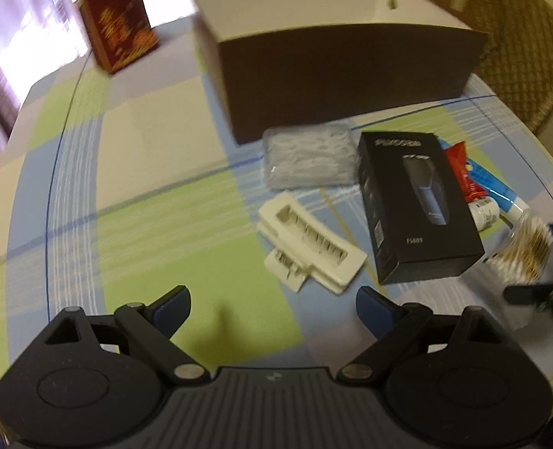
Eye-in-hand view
### how about the point at <266, 299>, is it farther than 30 centimetres from the camera
No

### Tell me the distance between the camera and the point at <138, 175>. A rough figure will do. Write numbers in words.
Twenty-seven centimetres

### Give me the depth of the point at <412, 373>. A rough figure will do. Write numbers in words.
Six centimetres

### Does the gap between the lens and the white plastic holder at <310, 247> exceed 10 centimetres?
Yes

### Is the point at <155, 158> nearer the camera than the point at <472, 273>, or is it the reverse?
The point at <472, 273>

### between the point at <452, 28> and the point at <179, 103> which is further from camera
The point at <179, 103>

### How long would a straight line from the white plastic holder at <310, 247> to the point at <138, 175> be? A rough figure will do. Write numbers in words.
Nineteen centimetres

